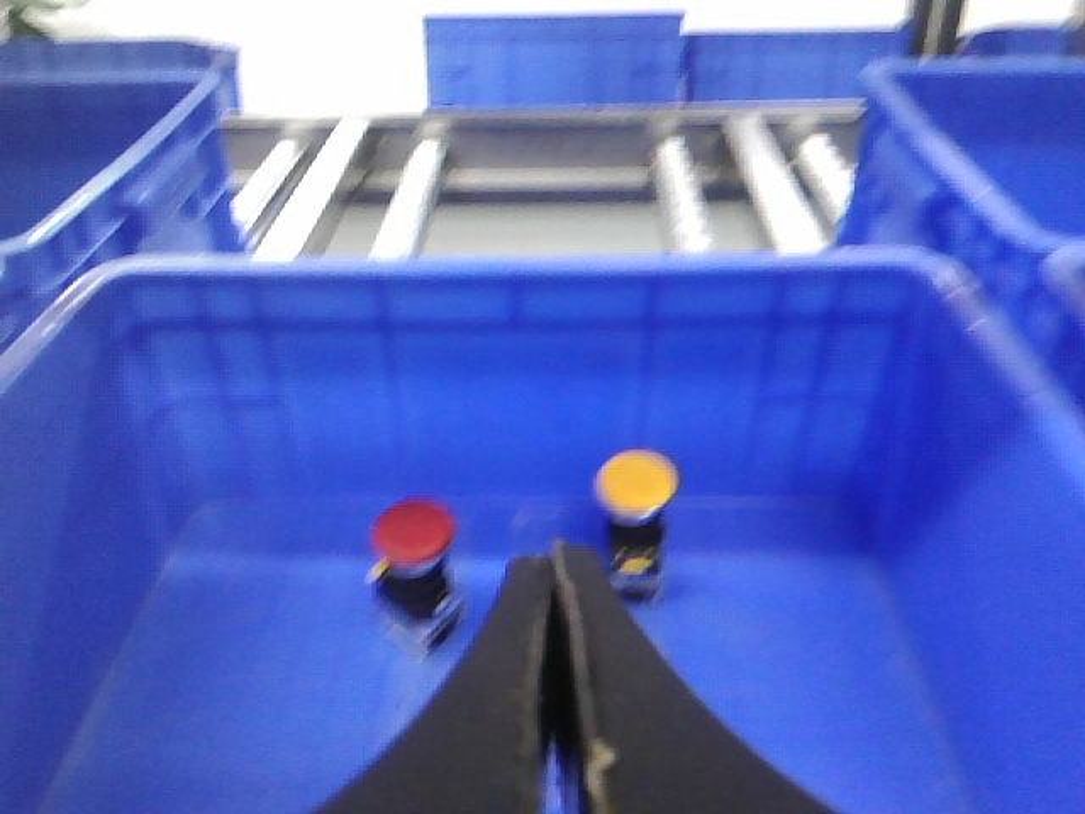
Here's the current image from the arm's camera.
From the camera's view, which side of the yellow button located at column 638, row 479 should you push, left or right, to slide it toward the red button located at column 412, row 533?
right
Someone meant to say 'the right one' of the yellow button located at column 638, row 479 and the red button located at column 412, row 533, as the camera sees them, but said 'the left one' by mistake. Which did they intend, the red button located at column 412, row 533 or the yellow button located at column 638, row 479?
the yellow button
